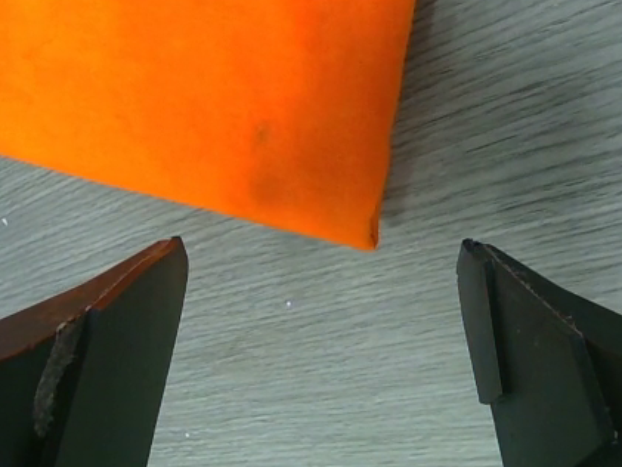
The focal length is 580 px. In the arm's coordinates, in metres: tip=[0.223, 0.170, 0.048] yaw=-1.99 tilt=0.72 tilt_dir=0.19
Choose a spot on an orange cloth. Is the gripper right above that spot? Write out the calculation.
Orange cloth: at (169, 16)
Where the gripper would land: (348, 239)
Error right in the picture ≈ -0.058 m
Error up in the picture ≈ 0.059 m
Picture right, in the arm's axes = (cos(yaw), sin(yaw)) = (cos(-1.99), sin(-1.99)) = (-0.407, -0.913)
Picture up, in the arm's axes = (-sin(yaw), cos(yaw)) = (0.913, -0.407)
Move = error right × picture right + error up × picture up = -0.058 × (-0.407, -0.913) + 0.059 × (0.913, -0.407) = (0.077, 0.029) m
New position = tip + move = (0.223, 0.170) + (0.077, 0.029) = (0.300, 0.199) m
Length of the move = √(0.077² + 0.029²) = 0.082 m
Lined up (within 0.02 m)? 0.082 ≥ 0.02, so no
